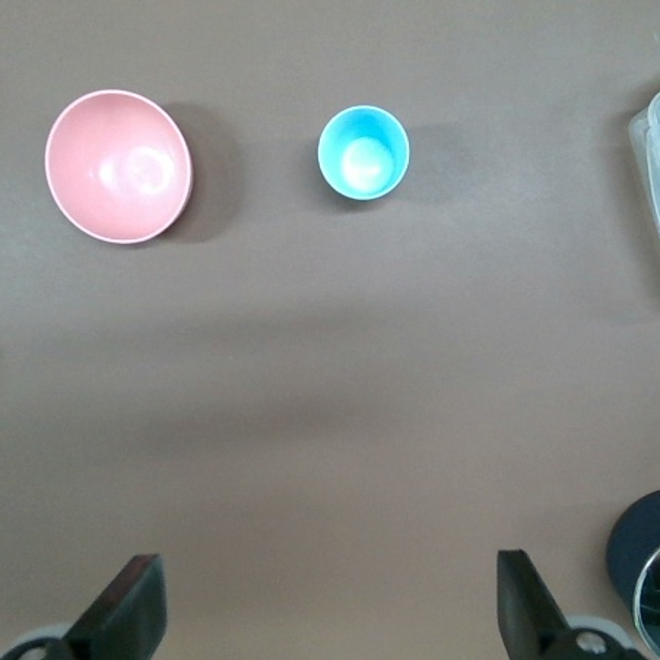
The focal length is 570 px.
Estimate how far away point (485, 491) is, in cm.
61.8
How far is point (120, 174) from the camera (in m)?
0.556
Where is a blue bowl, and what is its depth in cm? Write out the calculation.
Position in the image: (364, 142)
Endpoints: (363, 105), (363, 199)
Span in pixels = 199 - 105 = 94 px
Real span ≈ 8.4 cm
Distance from the camera = focal length · real span / span in pixels = 570 · 8.4 / 94 = 50.9 cm
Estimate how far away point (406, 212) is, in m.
0.567
